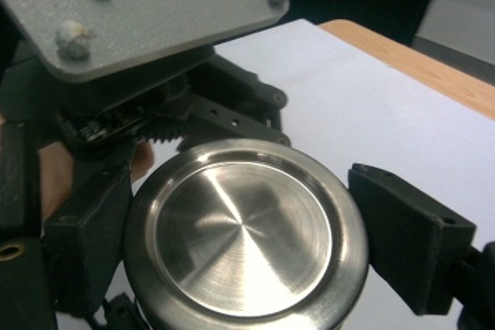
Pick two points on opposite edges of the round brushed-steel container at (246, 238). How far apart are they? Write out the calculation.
Actual span ≈ 6.2 cm
Opposite edges: (125, 234), (365, 234)
Span in pixels = 365 - 125 = 240 px
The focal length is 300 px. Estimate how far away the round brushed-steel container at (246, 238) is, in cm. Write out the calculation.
Depth = focal length × actual span / span in pixels = 300 × 6.2 / 240 = 7.8 cm
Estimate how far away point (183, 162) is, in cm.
8.8
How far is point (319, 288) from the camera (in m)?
0.07
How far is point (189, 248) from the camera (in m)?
0.07
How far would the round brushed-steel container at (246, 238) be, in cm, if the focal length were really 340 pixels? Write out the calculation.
Depth = focal length × actual span / span in pixels = 340 × 6.2 / 240 = 8.8 cm
